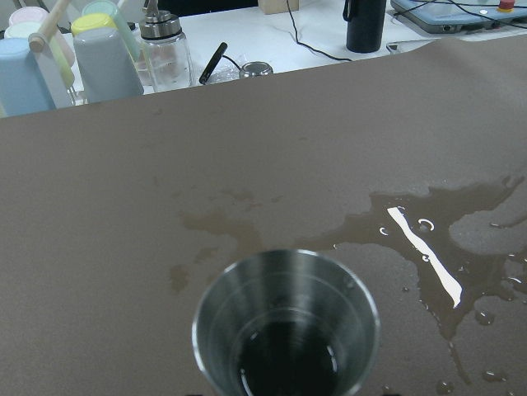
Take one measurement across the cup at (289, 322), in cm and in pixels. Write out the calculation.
Real size ≈ 4.8 cm
Endpoints: (193, 322), (379, 322)
Size in pixels = 379 - 193 = 186 px
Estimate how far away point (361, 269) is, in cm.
25.1
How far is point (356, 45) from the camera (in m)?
0.78
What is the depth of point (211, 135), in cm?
38.6
